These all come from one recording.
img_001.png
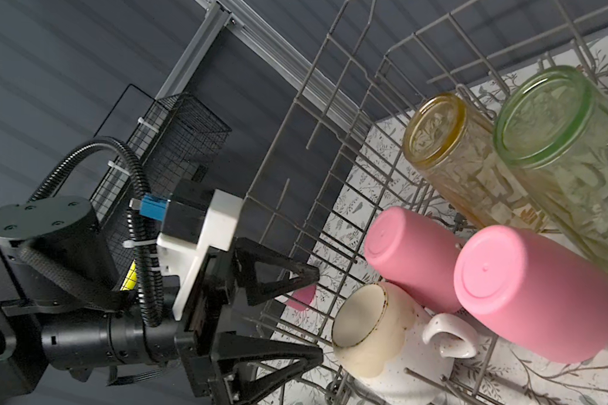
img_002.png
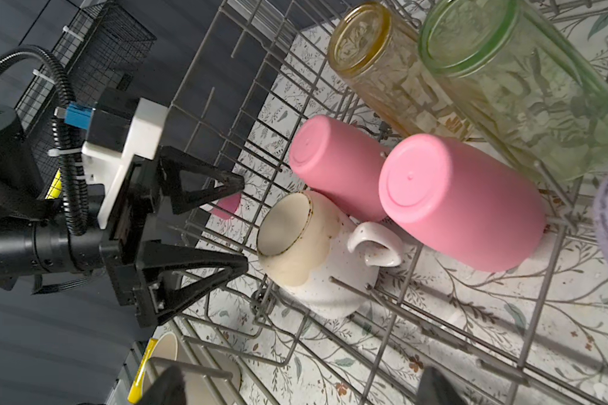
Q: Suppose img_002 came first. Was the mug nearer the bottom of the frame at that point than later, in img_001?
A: No.
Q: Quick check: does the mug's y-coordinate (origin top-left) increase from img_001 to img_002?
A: No.
